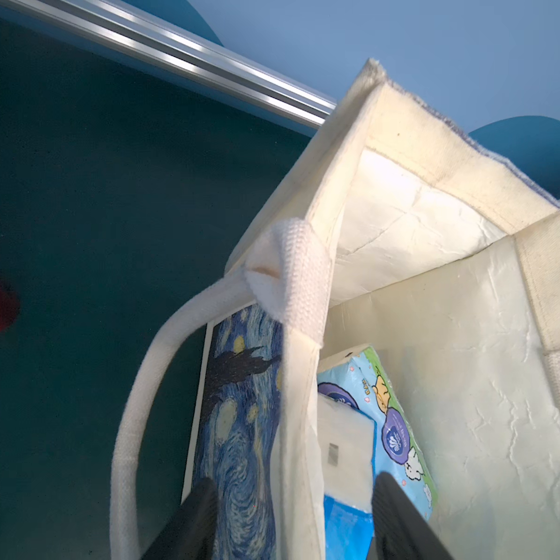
Verify: TCP axis passes within 4 centimetres of the teal pack near [354, 381].
a) No
b) Yes
a) No
Verify: TCP axis passes within 4 centimetres of the canvas bag near [407, 248].
a) No
b) Yes
a) No
Looking down the gripper's axis, how far ahead of the tips is the teal pack near [354, 381]?
a) 22.0 centimetres
b) 7.4 centimetres
c) 4.3 centimetres
d) 12.8 centimetres
d) 12.8 centimetres
how far forward along the approach axis is the canvas bag near [407, 248] relative to the finger tips
a) 16.1 centimetres
b) 27.8 centimetres
a) 16.1 centimetres
